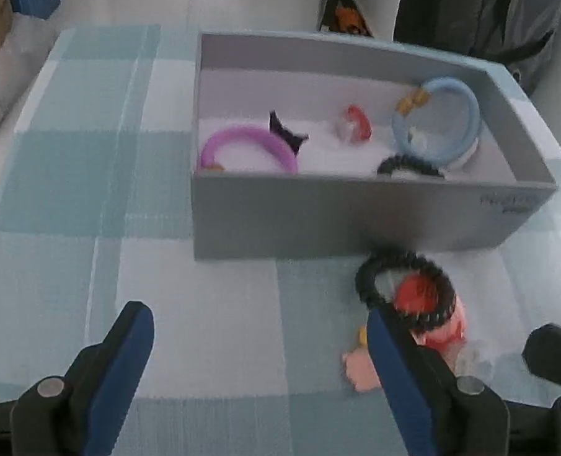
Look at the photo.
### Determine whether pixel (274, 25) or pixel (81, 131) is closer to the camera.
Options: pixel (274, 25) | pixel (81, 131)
pixel (81, 131)

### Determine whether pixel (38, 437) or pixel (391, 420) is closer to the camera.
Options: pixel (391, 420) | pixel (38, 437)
pixel (38, 437)

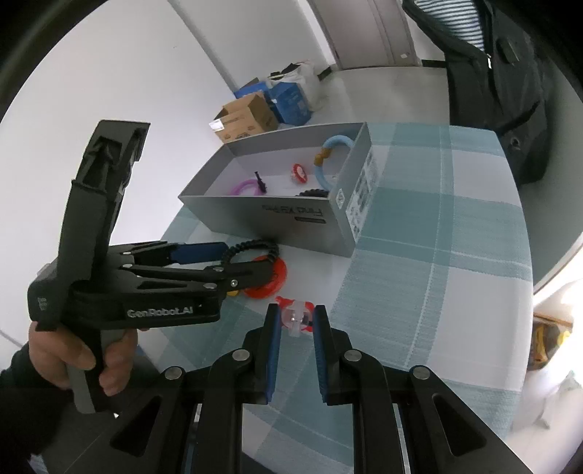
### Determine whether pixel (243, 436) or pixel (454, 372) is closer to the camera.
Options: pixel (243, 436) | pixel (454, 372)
pixel (454, 372)

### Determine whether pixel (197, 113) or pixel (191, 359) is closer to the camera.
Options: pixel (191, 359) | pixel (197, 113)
pixel (191, 359)

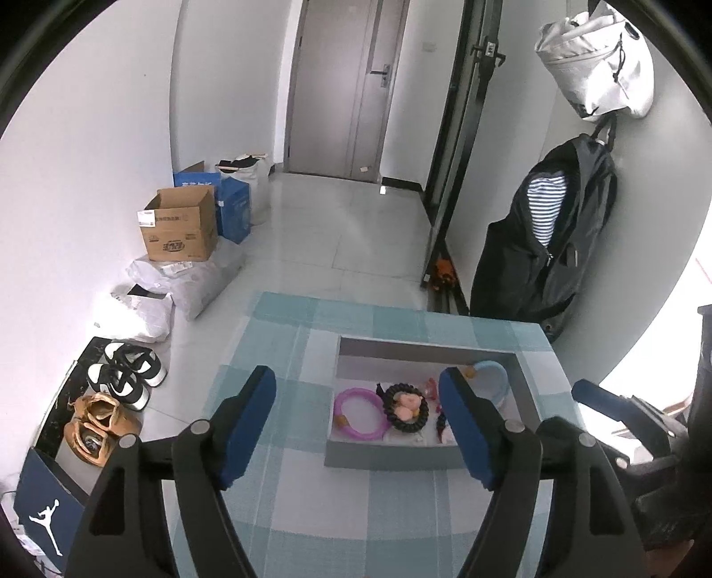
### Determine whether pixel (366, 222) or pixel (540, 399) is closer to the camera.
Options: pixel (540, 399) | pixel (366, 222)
pixel (540, 399)

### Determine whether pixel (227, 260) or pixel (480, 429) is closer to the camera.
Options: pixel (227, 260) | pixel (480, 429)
pixel (480, 429)

